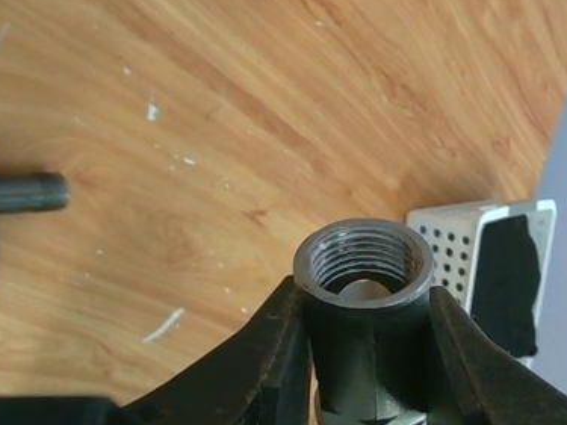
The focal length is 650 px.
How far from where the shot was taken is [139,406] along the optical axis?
81mm

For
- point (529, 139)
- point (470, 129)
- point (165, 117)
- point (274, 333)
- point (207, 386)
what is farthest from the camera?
point (529, 139)

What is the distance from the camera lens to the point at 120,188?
38.9 centimetres

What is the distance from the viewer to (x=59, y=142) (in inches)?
14.06

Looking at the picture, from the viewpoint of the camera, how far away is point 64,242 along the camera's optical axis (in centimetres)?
37.1

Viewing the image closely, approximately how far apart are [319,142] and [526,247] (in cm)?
30.9

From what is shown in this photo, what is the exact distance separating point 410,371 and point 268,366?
0.05 meters

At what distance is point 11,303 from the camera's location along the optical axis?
355 mm

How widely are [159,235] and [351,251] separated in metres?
0.29

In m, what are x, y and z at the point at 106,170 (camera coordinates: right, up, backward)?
(-0.097, 0.024, -0.380)

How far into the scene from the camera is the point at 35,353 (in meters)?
0.37

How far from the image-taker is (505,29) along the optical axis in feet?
2.35

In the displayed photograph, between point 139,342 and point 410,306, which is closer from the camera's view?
point 410,306

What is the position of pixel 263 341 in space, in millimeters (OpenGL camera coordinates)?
(-3, -21, -106)

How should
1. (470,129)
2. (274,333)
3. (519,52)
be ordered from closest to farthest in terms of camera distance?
(274,333) → (470,129) → (519,52)

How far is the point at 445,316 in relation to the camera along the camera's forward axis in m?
0.12

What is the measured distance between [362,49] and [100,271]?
0.900ft

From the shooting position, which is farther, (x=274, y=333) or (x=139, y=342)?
(x=139, y=342)

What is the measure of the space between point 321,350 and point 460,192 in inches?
24.06

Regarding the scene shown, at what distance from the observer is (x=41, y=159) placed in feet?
1.15

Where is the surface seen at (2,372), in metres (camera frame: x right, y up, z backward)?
(-0.144, -0.083, -0.359)

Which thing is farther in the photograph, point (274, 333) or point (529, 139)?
point (529, 139)

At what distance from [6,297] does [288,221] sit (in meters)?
0.21
